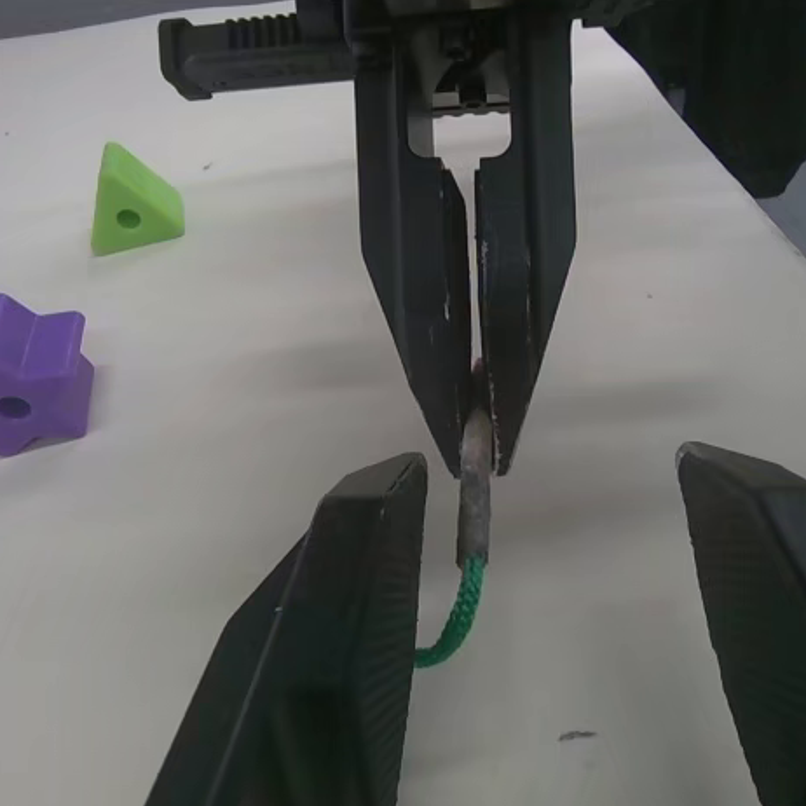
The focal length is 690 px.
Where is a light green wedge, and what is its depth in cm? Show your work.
Location: (131, 199)
Edges: (96, 198), (180, 198)
Apparent size = 180 − 96 = 84 px
True size ≈ 3.0 cm
Distance = focal length × true size / apparent size = 690 × 3.0 / 84 = 24.6 cm
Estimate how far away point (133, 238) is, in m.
0.249
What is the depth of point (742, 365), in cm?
18.1
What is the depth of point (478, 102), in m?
0.132
